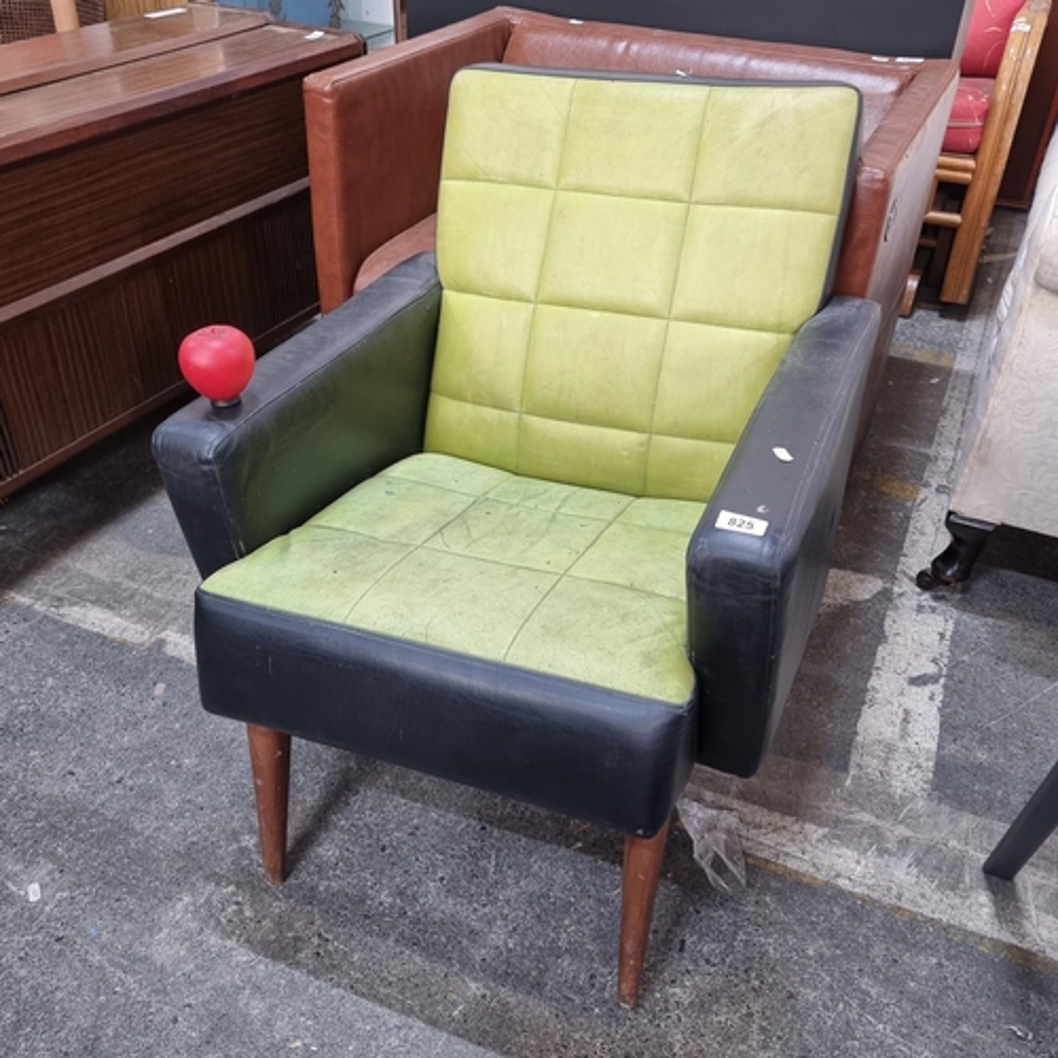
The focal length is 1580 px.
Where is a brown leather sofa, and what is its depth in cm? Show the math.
Location: (413, 89)
Endpoints: (312, 134), (940, 140)
Apparent size = √((940 − 312)² + (140 − 134)²) = 628 px
Real size ≈ 86.9 cm
Distance = focal length × real size / apparent size = 1580 × 86.9 / 628 = 218.6 cm
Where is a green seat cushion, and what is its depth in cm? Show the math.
Location: (494, 572)
Endpoints: (219, 572), (684, 597)
Apparent size = √((684 − 219)² + (597 − 572)²) = 466 px
Real size ≈ 45.9 cm
Distance = focal length × real size / apparent size = 1580 × 45.9 / 466 = 155.6 cm
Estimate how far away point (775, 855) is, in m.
1.725
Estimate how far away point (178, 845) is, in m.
1.729
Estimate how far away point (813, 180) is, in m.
1.669
